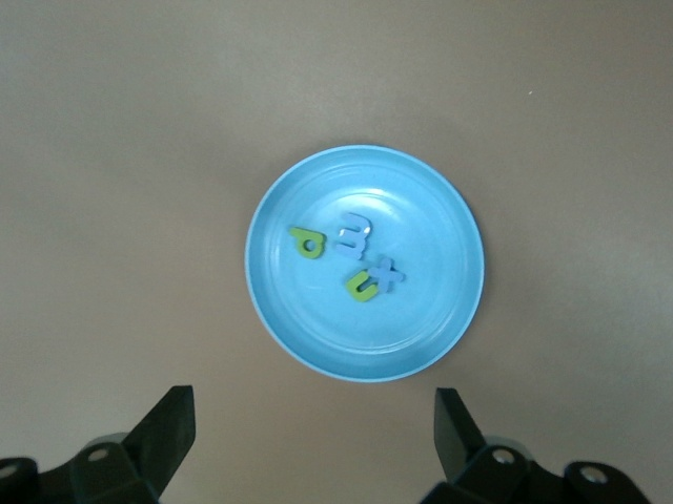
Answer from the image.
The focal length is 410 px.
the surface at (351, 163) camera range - 13.2 inches.
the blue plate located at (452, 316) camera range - 13.2 inches.
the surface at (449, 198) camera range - 12.6 inches.
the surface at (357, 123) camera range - 13.5 inches.
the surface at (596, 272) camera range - 12.6 inches.
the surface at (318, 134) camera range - 13.8 inches.
